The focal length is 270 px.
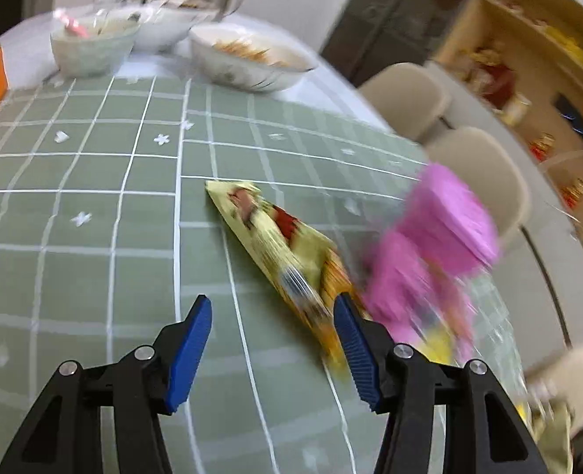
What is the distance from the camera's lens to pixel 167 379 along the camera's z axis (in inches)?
2.55

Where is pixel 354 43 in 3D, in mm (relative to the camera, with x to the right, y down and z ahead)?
(401, -1149, 1285)

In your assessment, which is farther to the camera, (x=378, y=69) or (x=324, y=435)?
(x=378, y=69)

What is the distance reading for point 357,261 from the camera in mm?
220

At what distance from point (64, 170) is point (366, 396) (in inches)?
8.98

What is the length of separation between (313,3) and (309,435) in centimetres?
196.5

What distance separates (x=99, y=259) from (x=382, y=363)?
153 mm

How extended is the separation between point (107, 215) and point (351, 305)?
154mm

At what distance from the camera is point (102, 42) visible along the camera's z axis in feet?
0.569

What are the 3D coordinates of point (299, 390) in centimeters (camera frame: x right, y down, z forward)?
(0.6, 8.9, 14.1)

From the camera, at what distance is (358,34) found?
4.078ft

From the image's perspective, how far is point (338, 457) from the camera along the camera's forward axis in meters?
0.123

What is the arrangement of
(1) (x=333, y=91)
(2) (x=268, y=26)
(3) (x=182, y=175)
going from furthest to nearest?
1. (2) (x=268, y=26)
2. (1) (x=333, y=91)
3. (3) (x=182, y=175)

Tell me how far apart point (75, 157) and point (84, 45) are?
5.76 inches

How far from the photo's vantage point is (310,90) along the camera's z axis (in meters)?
0.407

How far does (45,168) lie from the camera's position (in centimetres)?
13.7

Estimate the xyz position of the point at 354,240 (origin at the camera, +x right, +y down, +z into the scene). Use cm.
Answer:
(5.5, 0.3, 23.2)

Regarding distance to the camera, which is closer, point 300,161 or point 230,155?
point 230,155

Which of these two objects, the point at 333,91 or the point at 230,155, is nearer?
the point at 230,155

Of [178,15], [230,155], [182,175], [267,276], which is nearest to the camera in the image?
[267,276]

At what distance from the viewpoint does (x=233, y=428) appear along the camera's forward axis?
113mm

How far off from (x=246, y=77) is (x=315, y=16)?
5.487ft

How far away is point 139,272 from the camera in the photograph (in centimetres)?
13.8
